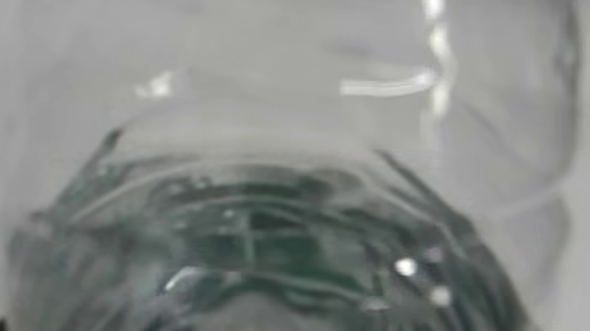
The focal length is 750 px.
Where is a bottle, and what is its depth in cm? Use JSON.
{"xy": [290, 144], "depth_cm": 28.9}
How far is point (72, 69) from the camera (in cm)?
33.6
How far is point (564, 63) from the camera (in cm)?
37.4
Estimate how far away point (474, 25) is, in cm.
41.8
